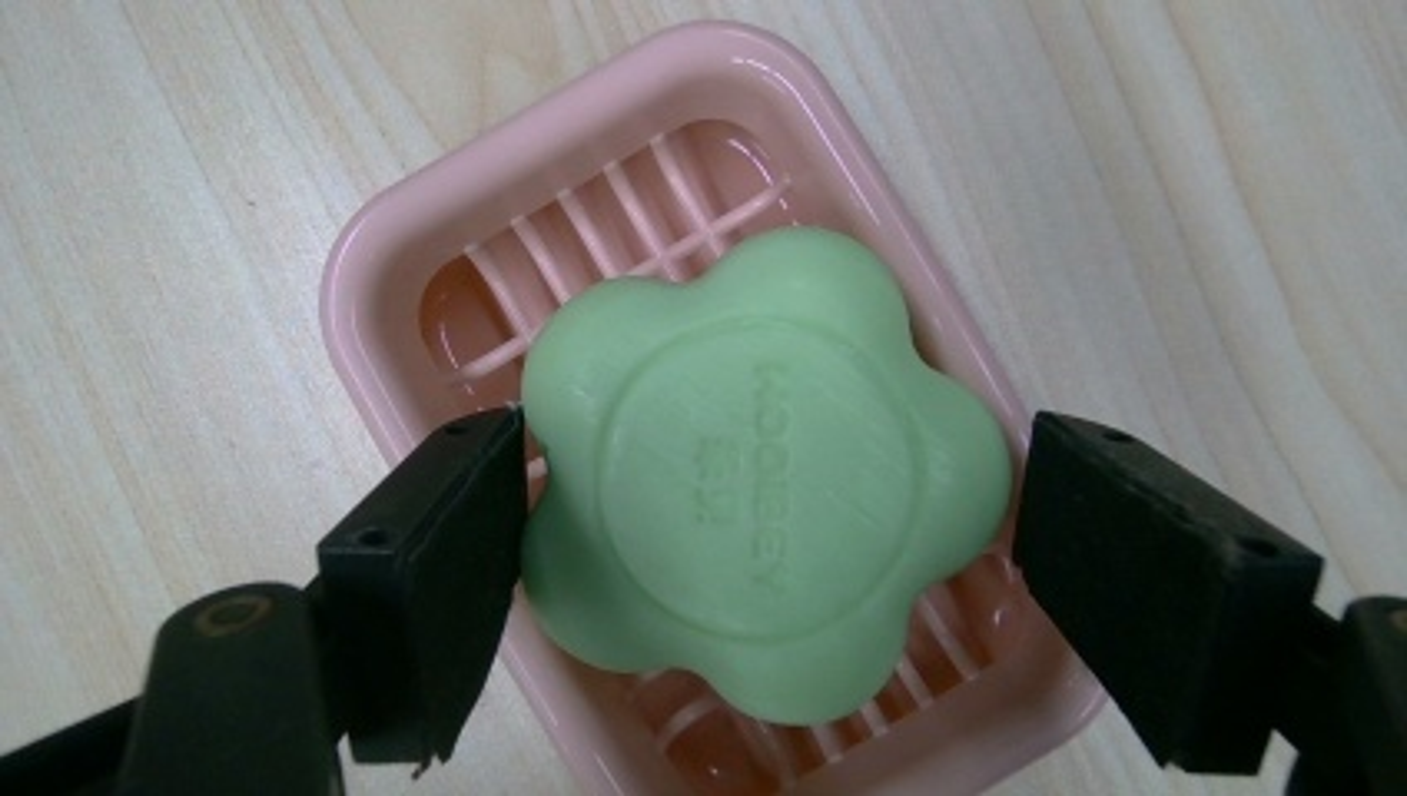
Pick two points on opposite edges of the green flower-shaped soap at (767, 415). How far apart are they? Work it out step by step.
Real span ≈ 6.0 cm
Edge pixels: (764, 234), (773, 721)
Apparent span = √((773 - 764)² + (721 - 234)²) = 487 px
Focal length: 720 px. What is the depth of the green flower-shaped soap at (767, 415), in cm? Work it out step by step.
Depth = focal length · real span / apparent span = 720 · 6.0 / 487 = 8.9 cm
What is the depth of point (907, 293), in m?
0.11
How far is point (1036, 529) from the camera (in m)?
0.09
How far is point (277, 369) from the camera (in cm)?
13.9
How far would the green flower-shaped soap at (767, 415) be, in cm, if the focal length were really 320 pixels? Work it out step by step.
Depth = focal length · real span / apparent span = 320 · 6.0 / 487 = 3.9 cm
